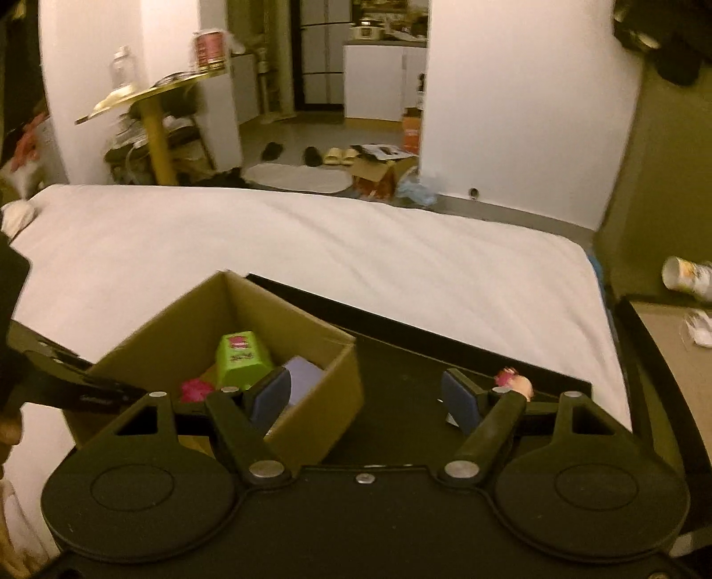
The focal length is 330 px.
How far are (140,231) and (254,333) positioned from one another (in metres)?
0.472

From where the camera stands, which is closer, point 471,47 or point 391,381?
point 391,381

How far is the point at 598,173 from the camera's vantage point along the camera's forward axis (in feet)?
3.900

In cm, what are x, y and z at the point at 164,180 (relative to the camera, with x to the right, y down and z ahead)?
(-76.6, -44.7, 105.0)

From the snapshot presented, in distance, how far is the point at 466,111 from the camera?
123.7 cm

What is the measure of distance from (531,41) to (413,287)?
127.9 centimetres

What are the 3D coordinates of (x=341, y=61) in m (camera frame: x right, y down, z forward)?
(-0.228, -2.301, 2.657)

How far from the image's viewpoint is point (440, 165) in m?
1.449

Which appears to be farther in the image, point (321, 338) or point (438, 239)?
point (438, 239)

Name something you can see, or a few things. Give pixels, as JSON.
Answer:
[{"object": "figurine", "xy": [516, 383]}]

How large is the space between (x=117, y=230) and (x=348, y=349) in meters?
0.666

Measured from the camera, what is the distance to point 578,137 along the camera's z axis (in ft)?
3.685

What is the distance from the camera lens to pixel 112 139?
1274 mm

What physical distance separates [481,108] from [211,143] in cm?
146.2

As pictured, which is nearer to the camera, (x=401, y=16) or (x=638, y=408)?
(x=638, y=408)

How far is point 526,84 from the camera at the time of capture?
3.480ft

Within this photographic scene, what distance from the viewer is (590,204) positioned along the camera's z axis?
1303 millimetres

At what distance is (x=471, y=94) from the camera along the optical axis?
3.862ft
